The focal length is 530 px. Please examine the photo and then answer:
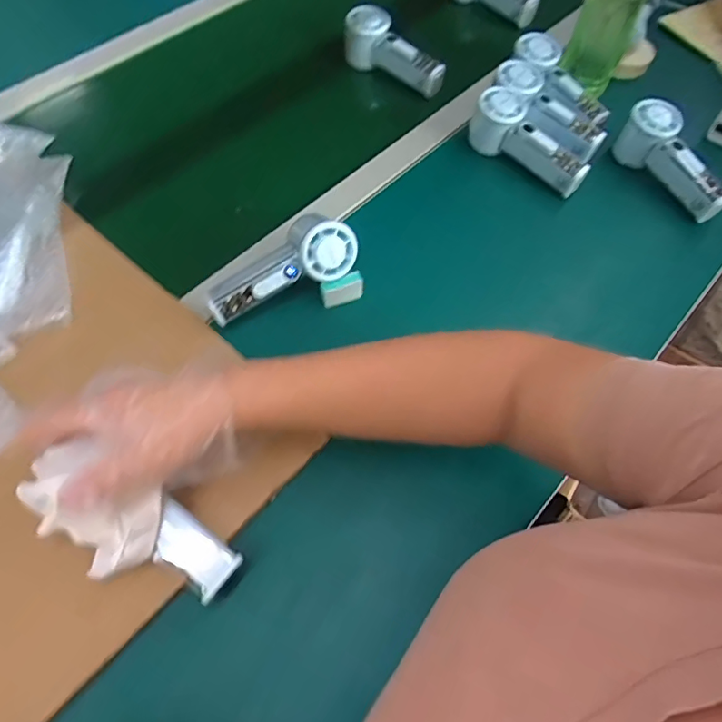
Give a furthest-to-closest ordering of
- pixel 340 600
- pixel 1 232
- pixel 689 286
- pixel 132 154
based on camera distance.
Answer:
pixel 132 154
pixel 689 286
pixel 1 232
pixel 340 600

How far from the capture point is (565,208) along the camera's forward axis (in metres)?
0.701

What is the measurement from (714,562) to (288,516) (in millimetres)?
337

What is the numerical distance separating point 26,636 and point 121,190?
1047 mm

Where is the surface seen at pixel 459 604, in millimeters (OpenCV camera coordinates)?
(53, 131, 285)

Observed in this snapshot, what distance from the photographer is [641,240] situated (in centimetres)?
72.3

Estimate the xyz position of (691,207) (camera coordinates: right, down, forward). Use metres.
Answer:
(0.376, -0.175, 0.597)

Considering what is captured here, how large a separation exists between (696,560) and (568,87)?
59.0 cm

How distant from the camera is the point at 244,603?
44.7cm

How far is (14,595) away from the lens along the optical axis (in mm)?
397

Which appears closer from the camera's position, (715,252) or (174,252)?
(715,252)

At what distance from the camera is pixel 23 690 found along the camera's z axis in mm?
375

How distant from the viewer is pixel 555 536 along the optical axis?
28.7 cm

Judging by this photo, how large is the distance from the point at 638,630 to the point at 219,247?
3.920ft

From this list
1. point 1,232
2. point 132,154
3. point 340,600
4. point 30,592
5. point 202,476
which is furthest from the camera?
point 132,154

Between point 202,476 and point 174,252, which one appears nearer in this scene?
point 202,476

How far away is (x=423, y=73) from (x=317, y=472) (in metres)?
0.525

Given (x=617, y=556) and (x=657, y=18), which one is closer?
(x=617, y=556)

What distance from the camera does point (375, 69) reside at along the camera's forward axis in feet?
2.389

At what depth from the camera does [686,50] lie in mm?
806

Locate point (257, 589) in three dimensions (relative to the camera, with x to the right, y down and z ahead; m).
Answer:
(-0.088, 0.195, 0.453)

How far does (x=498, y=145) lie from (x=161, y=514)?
53.8 cm

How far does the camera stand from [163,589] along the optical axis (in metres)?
0.424
